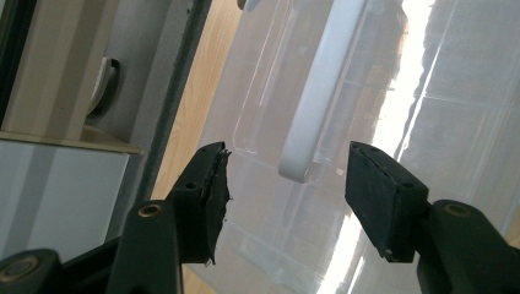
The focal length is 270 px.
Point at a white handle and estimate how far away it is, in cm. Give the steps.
Position in the image: (309, 119)
Endpoints: (305, 82), (334, 92)
Size in pixels = sqrt((334 - 305)**2 + (92 - 82)**2) = 31 px
Physical size ~ 1.3 cm
Depth = focal length * physical size / size in pixels = 270 * 1.3 / 31 = 11.3 cm
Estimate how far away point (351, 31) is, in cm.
10.9
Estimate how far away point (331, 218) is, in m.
0.319
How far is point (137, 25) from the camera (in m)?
1.687
